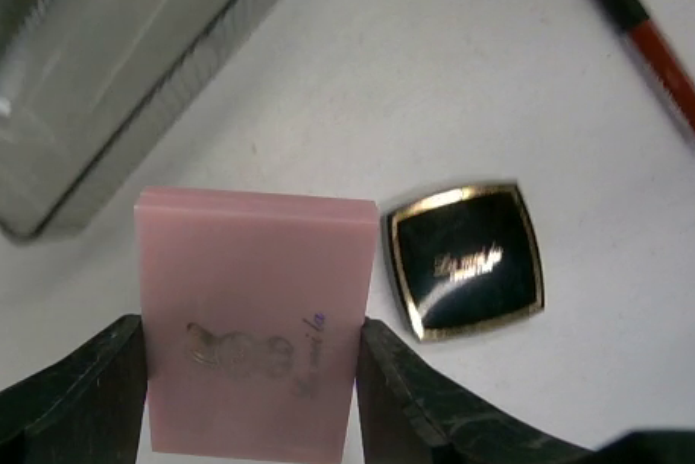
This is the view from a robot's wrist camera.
### For a time-of-flight sensor at the lens, would the black compact or the pink palette return its echo earlier? Answer the pink palette or the black compact.
the pink palette

### A list sorted from nearest to farthest from the camera puts the pink palette before the black compact. Is that order correct or wrong?
correct

### If the robot shifts sideways to the camera's left, does it go away from or toward the black compact?
away from

### Tapping the black compact on its left edge sends it which way, away from the centre or toward the centre of the image?
away from the centre

